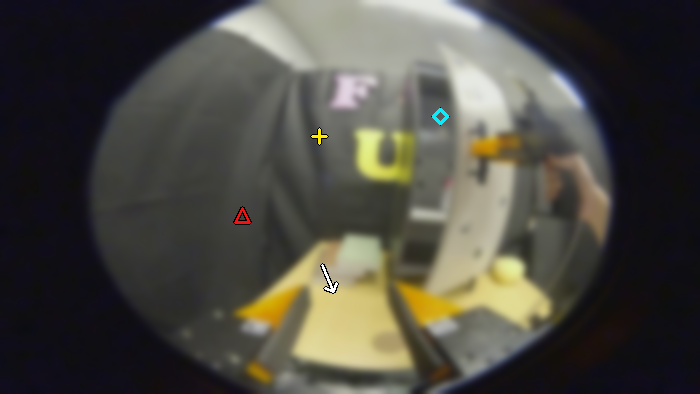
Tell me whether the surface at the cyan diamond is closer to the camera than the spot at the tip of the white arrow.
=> no
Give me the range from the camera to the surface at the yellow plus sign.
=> 96.8 centimetres
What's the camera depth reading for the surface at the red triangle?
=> 80.0 centimetres
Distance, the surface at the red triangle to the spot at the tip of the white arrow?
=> 63.3 centimetres
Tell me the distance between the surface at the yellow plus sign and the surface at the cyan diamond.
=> 69.8 centimetres
